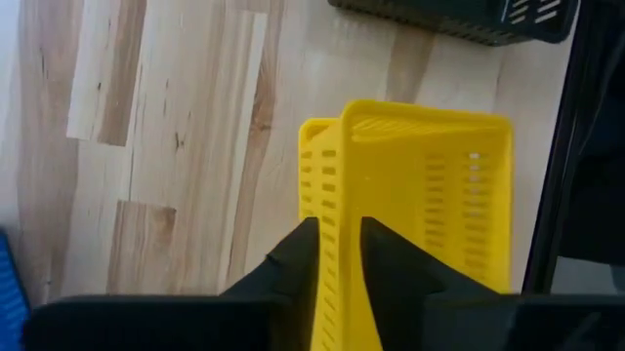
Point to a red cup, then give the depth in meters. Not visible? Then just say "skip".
skip
